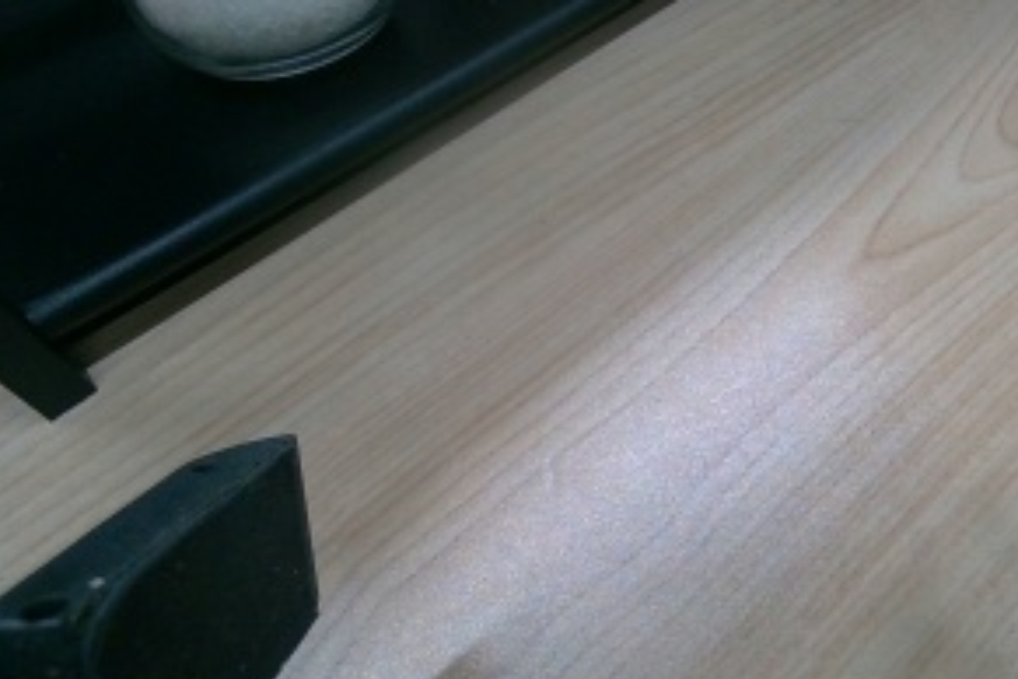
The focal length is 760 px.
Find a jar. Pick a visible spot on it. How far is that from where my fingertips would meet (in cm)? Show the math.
Where the fingertips would meet: pixel (667, 464), depth: about 11.2 cm
Jar: pixel (239, 40), depth: about 17.1 cm
Forward = object depth - fingertip depth = 17.1 - 11.2 = 5.9 cm
Right of the fingertips: about -9.1 cm
Down from the fingertips: about -9.3 cm
Distance = sqrt(forward^2 + right^2 + down^2) = sqrt(5.9^2 + (-9.1)^2 + (-9.3)^2) = 14.3 cm
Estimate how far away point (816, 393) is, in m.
0.13
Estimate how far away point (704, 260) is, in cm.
14.9
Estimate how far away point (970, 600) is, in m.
0.11
